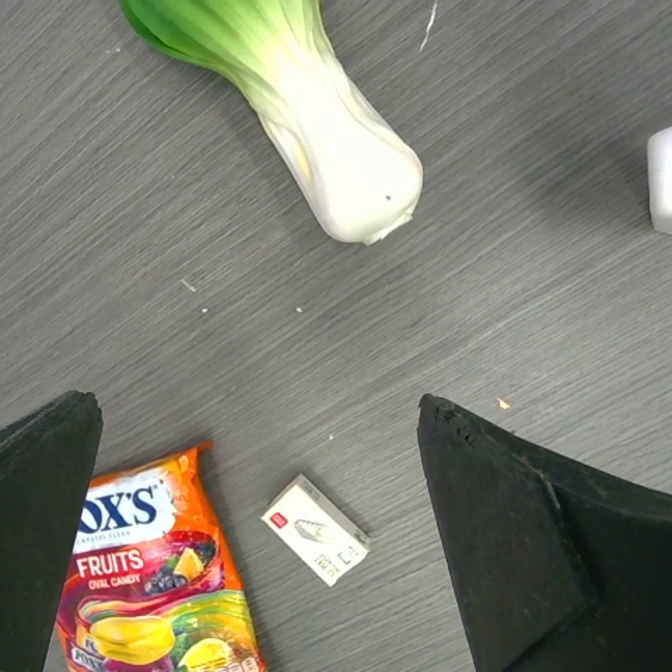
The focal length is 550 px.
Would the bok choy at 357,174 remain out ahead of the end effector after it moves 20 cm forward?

No

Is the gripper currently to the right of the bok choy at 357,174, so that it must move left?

No

